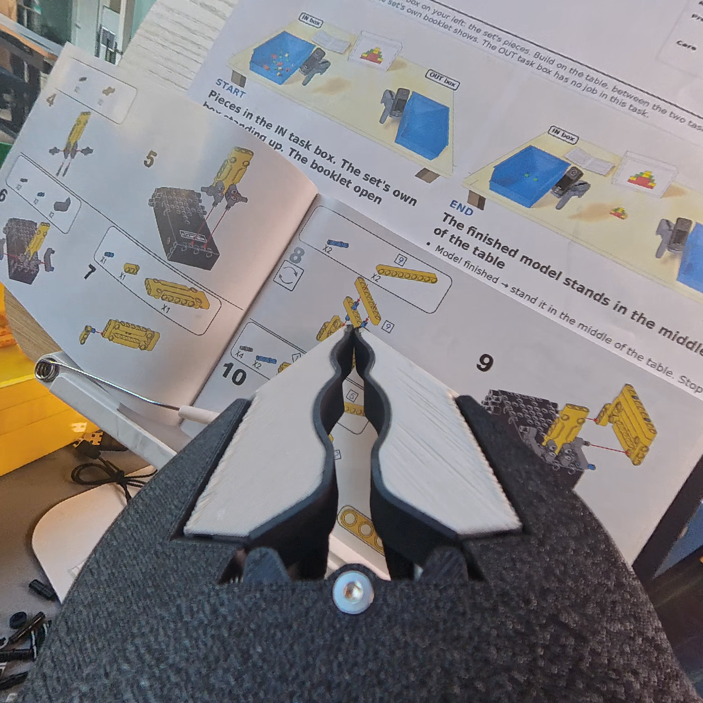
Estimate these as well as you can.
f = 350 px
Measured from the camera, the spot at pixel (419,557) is 70 mm away.
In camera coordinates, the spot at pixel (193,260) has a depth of 155 mm.
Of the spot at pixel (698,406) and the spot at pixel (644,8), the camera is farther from the spot at pixel (644,8).
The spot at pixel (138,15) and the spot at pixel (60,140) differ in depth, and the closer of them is the spot at pixel (60,140).
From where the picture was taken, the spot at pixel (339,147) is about 169 mm away.
